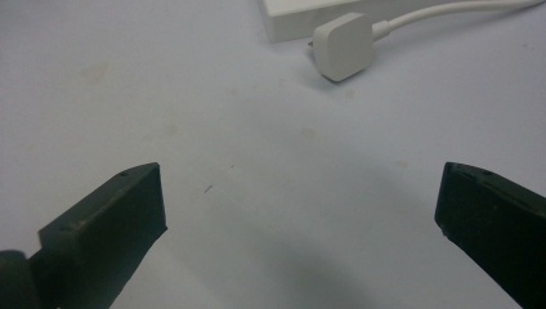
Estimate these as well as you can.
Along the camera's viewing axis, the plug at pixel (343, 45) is 18cm out.
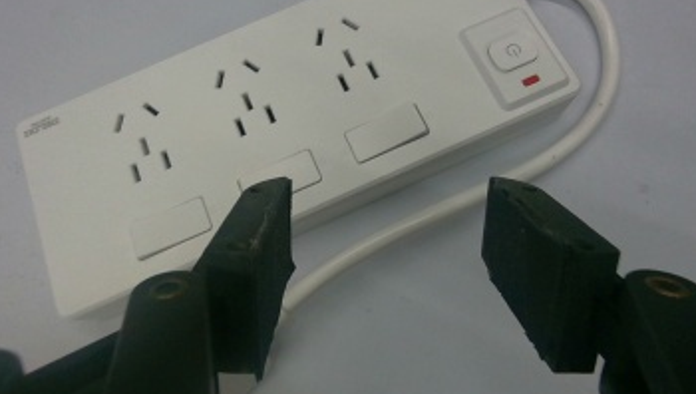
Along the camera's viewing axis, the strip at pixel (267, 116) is 17cm out.
